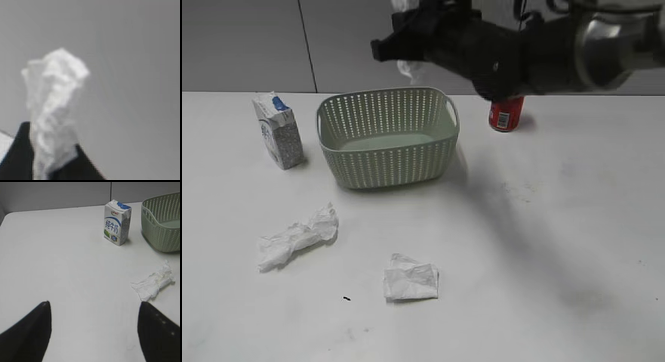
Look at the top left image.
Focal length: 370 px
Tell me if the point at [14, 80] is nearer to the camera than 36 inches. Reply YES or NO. YES
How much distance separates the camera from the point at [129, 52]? 29.8 centimeters
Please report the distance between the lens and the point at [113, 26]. 29.3 centimeters
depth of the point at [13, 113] 39.7 centimeters
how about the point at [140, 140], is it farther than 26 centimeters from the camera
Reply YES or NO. YES
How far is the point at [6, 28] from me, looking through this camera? 34.4 centimeters
